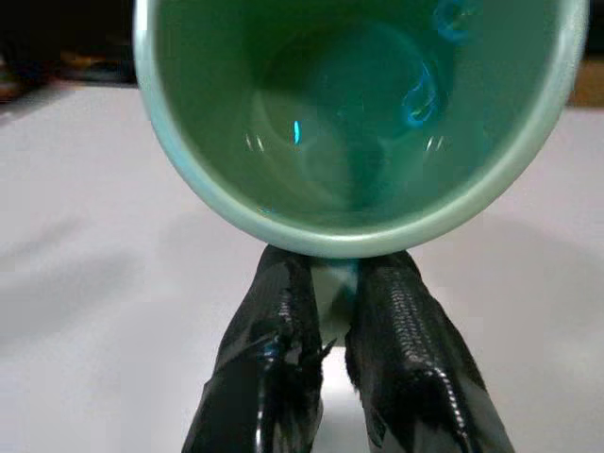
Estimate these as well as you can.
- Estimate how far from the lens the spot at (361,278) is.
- The spot at (361,278) sits about 2.9 inches away.
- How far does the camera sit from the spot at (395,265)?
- About 2.8 inches from the camera.
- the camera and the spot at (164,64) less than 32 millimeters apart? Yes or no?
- no
